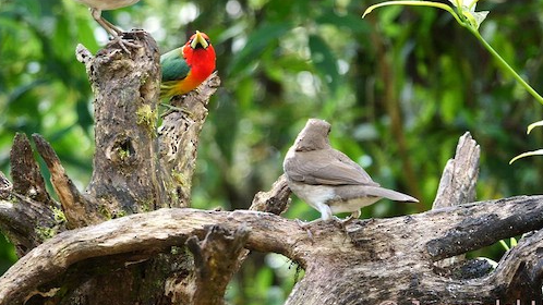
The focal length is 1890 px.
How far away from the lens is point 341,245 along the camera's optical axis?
5.41 meters

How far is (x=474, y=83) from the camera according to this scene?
43.0 feet

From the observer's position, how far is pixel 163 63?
26.8 feet

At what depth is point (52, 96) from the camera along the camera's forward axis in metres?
15.4

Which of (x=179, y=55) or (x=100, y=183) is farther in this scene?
(x=179, y=55)

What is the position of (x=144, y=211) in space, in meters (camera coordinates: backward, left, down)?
(-5.82, 0.39, 0.18)

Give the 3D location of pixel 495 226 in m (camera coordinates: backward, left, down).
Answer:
(-5.34, -0.63, 0.21)

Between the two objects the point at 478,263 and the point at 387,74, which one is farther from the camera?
the point at 387,74

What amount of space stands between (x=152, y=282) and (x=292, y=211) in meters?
6.09

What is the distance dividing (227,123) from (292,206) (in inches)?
27.7

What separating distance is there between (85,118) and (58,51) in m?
1.30

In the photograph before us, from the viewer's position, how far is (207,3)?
1392cm

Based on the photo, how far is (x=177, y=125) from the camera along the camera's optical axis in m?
6.96

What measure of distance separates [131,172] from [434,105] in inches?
277

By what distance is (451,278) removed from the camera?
554 cm

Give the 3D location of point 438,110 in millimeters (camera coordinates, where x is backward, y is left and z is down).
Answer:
(-13259, -1177, -295)

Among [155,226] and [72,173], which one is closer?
[155,226]

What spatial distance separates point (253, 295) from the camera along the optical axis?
15.0 metres

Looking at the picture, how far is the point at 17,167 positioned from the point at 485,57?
25.7 ft

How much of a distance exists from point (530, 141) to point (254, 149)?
16.3 ft

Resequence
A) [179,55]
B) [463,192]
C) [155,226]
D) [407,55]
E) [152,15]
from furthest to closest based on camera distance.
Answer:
[152,15] > [407,55] > [179,55] > [463,192] > [155,226]

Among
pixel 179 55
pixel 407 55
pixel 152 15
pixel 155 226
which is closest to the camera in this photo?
pixel 155 226

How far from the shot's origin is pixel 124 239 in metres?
5.03
